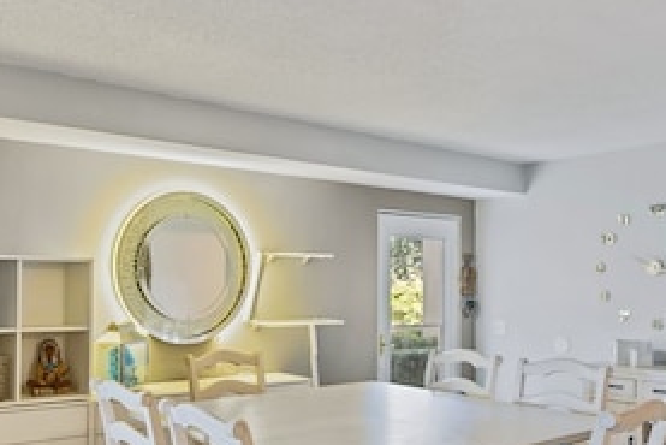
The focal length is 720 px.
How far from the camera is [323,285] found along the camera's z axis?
490 cm

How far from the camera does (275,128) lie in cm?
397

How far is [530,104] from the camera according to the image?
12.3ft

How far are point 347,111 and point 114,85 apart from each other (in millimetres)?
1210

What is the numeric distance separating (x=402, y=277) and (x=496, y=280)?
80 centimetres

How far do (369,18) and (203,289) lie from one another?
2174mm

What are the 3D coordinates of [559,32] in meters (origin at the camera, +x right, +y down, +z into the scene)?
(0.82, -0.69, 2.72)

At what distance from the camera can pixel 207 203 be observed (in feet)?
14.0

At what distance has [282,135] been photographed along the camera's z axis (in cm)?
399

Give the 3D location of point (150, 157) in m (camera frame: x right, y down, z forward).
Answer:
(-1.03, -0.35, 4.02)

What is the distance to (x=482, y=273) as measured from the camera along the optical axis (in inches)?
230

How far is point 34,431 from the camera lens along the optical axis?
10.6ft

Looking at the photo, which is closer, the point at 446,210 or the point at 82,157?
the point at 82,157

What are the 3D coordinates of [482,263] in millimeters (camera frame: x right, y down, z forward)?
(1203, 349, 5855)

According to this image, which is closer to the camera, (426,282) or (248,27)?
(248,27)

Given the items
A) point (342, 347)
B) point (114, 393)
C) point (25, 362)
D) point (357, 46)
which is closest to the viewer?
point (114, 393)

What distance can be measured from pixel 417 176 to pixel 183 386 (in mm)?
1983

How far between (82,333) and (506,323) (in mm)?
3333

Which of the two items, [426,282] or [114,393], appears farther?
[426,282]

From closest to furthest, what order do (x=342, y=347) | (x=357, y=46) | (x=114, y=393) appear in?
(x=114, y=393) → (x=357, y=46) → (x=342, y=347)

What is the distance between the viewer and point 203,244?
4235mm

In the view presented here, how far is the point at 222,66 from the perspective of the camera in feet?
10.2

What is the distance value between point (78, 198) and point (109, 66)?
97cm
